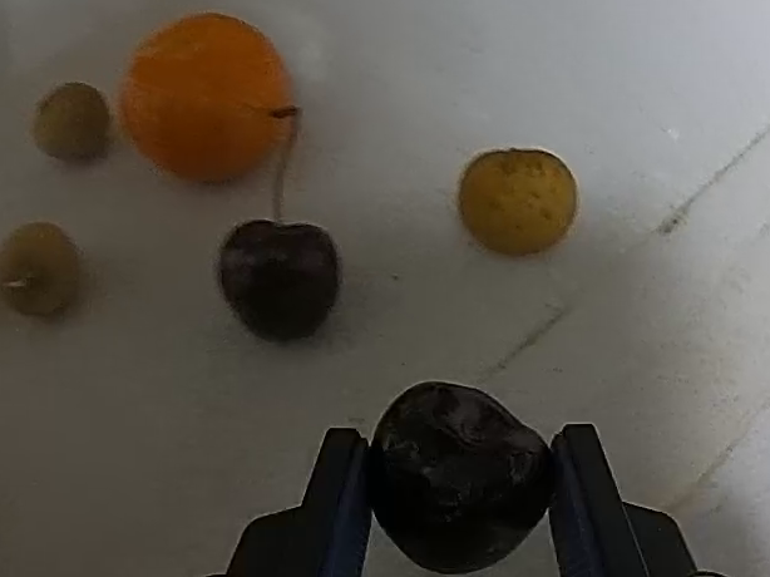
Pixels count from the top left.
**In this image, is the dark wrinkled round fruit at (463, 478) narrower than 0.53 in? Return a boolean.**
false

